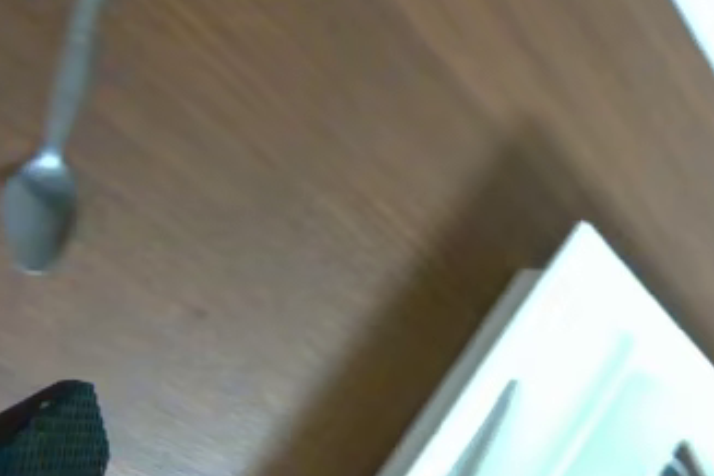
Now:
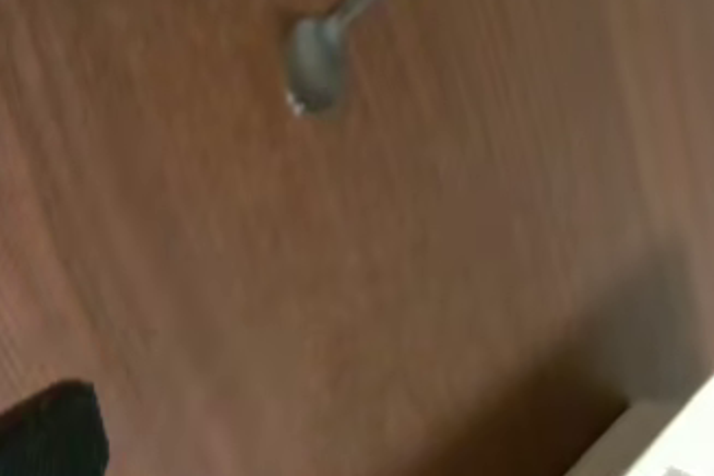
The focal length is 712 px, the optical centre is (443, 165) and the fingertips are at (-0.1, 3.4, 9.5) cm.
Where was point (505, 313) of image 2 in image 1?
[347, 273]
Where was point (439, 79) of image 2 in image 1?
[183, 132]
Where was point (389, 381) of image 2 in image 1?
[252, 372]
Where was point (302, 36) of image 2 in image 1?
[9, 196]
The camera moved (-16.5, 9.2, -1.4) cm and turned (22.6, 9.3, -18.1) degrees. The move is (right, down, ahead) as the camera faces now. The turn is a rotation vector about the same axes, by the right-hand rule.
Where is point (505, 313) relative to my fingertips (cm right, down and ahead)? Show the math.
Same point in image 1: (347, 273)
Lens distortion: small
With the camera's turn undone = (347, 273) rotated by (-22.6, -9.3, 18.1) degrees = (117, 538)
Disparity in x = 117 - 505 = -388 px
Pixels from centre = 117 - 443 = -326 px
Depth = (focal length * move right - pixels from centre * move ahead) / disparity = (712 * (-16.5) - (-326) * (-1.4)) / (-388) = (-11748 - 456.4) / (-388) = -12204.4 / (-388) = 31.5 cm
Right of the camera = (x - centre x) * depth / focal length = (505 - 443) * 31.5 / 712 = 2.7 cm
Down from the camera = (y - centre y) * depth / focal length = (313 - 165) * 31.5 / 712 = 6.5 cm
Offset = (right, down, depth) - fingertips = (2.7, 6.5, 31.5) - (-0.1, 3.4, 9.5) = (2.8, 3.1, 22.0) cm
If I closed now, would that point be between the fingertips? no
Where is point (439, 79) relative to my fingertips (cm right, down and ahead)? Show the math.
Same point in image 1: (183, 132)
Lens distortion: small
With the camera's turn undone = (183, 132) rotated by (-22.6, -9.3, 18.1) degrees = (9, 315)
Disparity in x = 9 - 439 = -430 px
Pixels from centre = 9 - 443 = -434 px
Depth = (focal length * move right - pixels from centre * move ahead) / disparity = (712 * (-16.5) - (-434) * (-1.4)) / (-430) = (-11748 - 607.6) / (-430) = -12355.6 / (-430) = 28.7 cm
Right of the camera = (x - centre x) * depth / focal length = (439 - 443) * 28.7 / 712 = -0.2 cm
Down from the camera = (y - centre y) * depth / focal length = (79 - 165) * 28.7 / 712 = -3.5 cm
Offset = (right, down, depth) - fingertips = (-0.2, -3.5, 28.7) - (-0.1, 3.4, 9.5) = (-0.1, -6.9, 19.2) cm
If I closed now, would that point be between the fingertips? no
